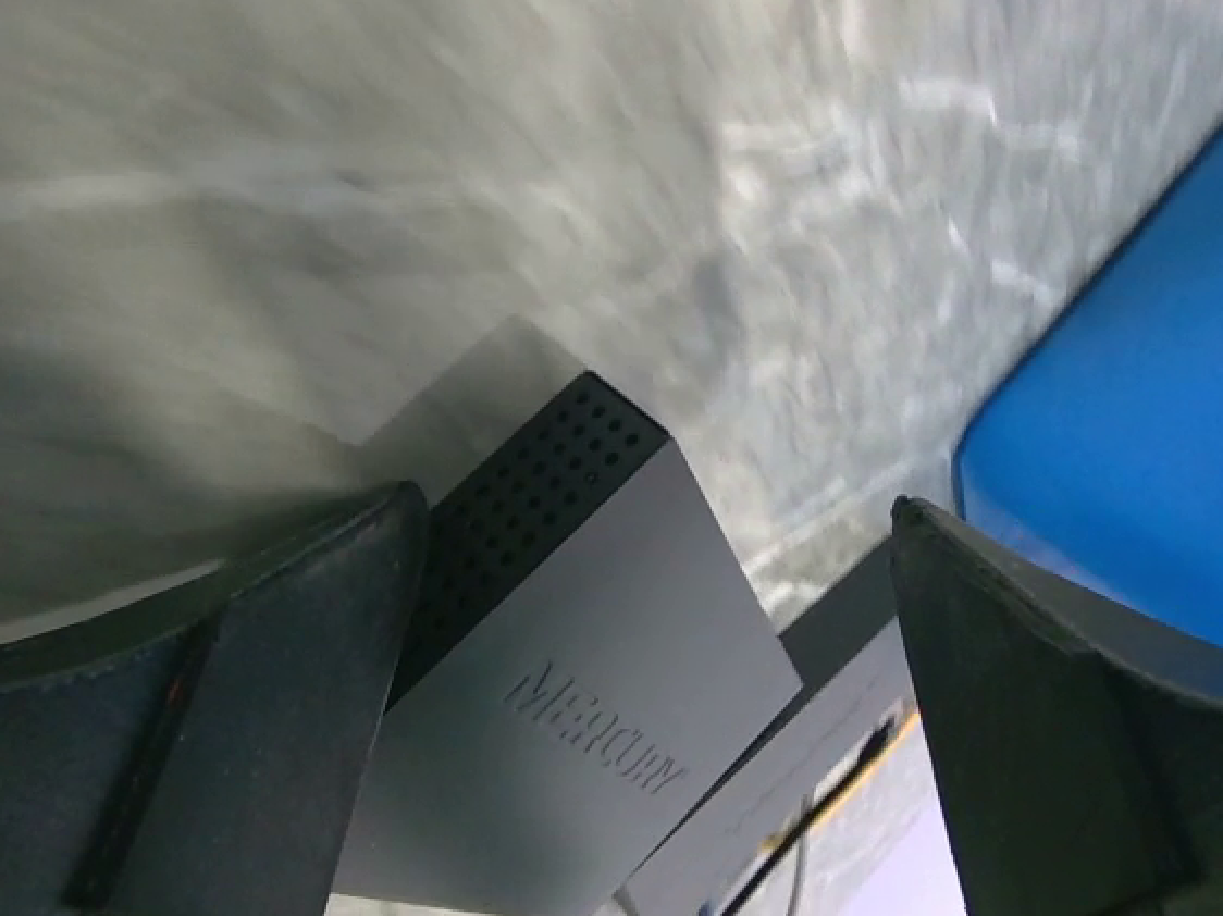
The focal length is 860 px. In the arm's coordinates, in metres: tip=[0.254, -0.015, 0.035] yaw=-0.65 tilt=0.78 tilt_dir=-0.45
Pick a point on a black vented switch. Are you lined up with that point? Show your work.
Black vented switch: at (593, 662)
Spot straight below the gripper: (642, 500)
Error right in the picture: about -0.015 m
Error up in the picture: about -0.036 m
Picture right, in the arm's axes = (cos(yaw), sin(yaw)) = (cos(-0.65), sin(-0.65)) = (0.796, -0.605)
Picture up, in the arm's axes = (-sin(yaw), cos(yaw)) = (0.605, 0.796)
Move = error right * picture right + error up * picture up = -0.015 * (0.796, -0.605) + (-0.036) * (0.605, 0.796) = (-0.034, -0.020) m
Target = tip + move = (0.254, -0.015) + (-0.034, -0.020) = (0.220, -0.035) m
Distance to move = sqrt((-0.034)^2 + (-0.020)^2) = 0.039 m
Lined up (within 0.02 m)? 0.039 >= 0.02, so no
